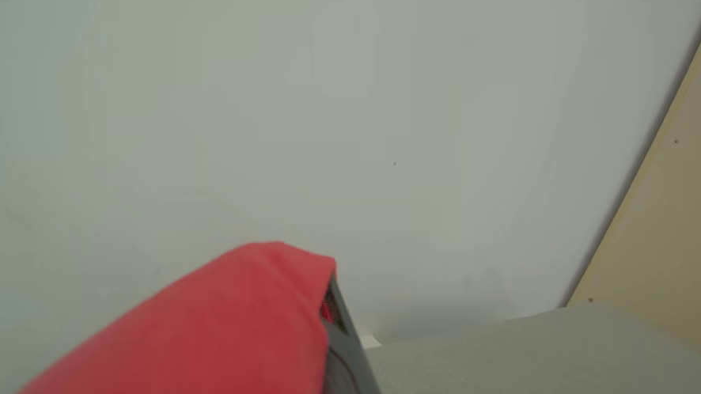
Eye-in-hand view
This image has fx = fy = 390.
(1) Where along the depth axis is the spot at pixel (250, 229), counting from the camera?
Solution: 56cm
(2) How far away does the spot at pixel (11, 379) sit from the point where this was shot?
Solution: 45cm
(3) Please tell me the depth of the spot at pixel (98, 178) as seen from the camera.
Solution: 44cm
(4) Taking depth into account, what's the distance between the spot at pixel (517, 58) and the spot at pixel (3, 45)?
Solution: 68cm
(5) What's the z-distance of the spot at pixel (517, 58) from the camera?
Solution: 66cm
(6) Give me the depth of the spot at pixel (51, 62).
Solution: 38cm
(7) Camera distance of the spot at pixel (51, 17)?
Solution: 37cm
